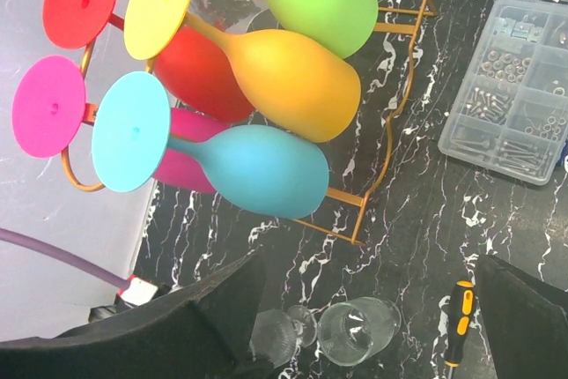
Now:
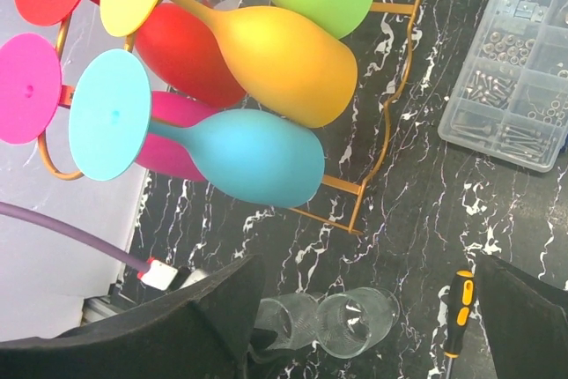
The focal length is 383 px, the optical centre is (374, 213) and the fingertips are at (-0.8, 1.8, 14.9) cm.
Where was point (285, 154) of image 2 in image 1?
[292, 167]
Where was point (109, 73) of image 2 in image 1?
[131, 93]
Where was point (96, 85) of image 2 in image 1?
[119, 104]
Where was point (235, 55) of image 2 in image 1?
[246, 75]
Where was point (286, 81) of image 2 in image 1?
[293, 98]
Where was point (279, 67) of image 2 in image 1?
[287, 86]
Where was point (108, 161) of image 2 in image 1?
[128, 174]
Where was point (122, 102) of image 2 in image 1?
[143, 120]
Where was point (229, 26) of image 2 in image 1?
[241, 49]
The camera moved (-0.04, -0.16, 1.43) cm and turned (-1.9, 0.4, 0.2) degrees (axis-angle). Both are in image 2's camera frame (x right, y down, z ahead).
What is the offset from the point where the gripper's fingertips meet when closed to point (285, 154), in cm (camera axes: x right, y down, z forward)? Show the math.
Match in image 1: (292, 167)
Lens distortion: small
Corrected for the turn = (292, 167) rotated by (1.9, -0.4, -0.2) degrees = (289, 154)
Shift in x = 289 - 285 = 4 px, too small to triangulate
Depth ~ 30.4 cm
Right of the camera = (x - centre x) * depth / focal length = (285 - 374) * 30.4 / 383 = -7.1 cm
Down from the camera = (y - centre y) * depth / focal length = (154 - 213) * 30.4 / 383 = -4.7 cm
From the fingertips = (right, down, depth) - fingertips = (-7.1, -4.7, 30.4) - (-0.8, 1.8, 14.9) = (-6.3, -6.5, 15.5) cm
Between the fingers? no
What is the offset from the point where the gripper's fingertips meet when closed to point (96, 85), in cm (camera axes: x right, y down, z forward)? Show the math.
Match in image 1: (119, 104)
Lens distortion: small
Corrected for the turn = (119, 104) rotated by (1.9, -0.4, -0.2) degrees = (112, 90)
Shift in x = 112 - 96 = 16 px
Pixels from centre = 112 - 374 = -262 px
Depth = (focal length * move right - pixels from centre * move ahead) / shift = (383 * (-0.04) - (-262) * 1.43) / 16 = (-15.32 - (-374.66)) / 16 = 359.34 / 16 = 22.5 cm
Right of the camera ~ -16.6 cm
Down from the camera ~ -7.6 cm
From the fingertips = (right, down, depth) - fingertips = (-16.6, -7.6, 22.5) - (-0.8, 1.8, 14.9) = (-15.8, -9.4, 7.6) cm
Between the fingers? no
